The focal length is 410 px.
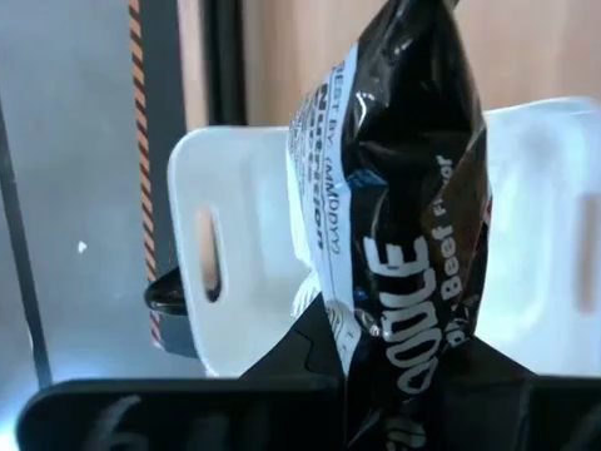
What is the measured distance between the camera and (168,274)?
303mm

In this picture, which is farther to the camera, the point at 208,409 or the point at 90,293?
the point at 90,293

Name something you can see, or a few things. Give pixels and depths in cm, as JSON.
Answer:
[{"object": "crinkled dark beef packet", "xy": [398, 238], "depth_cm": 5.7}]

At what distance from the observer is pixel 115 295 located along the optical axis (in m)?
1.514

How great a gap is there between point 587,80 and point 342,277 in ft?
0.715

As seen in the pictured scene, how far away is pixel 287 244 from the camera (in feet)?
0.875

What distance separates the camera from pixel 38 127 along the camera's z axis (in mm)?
1451

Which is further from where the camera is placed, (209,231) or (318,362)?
(209,231)

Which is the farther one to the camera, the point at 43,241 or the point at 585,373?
the point at 43,241

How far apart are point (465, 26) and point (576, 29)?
0.184 feet

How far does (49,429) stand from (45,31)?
1.666 metres

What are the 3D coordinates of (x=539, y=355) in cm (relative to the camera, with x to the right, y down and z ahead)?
(15.0, 8.1, 24.1)

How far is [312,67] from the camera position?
0.815 feet

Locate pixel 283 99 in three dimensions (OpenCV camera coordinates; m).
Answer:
(-0.010, -0.080, 0.259)

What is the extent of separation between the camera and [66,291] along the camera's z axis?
1.587 m

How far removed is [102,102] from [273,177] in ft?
4.289

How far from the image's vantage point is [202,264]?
0.223 meters

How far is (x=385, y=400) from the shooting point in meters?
0.065
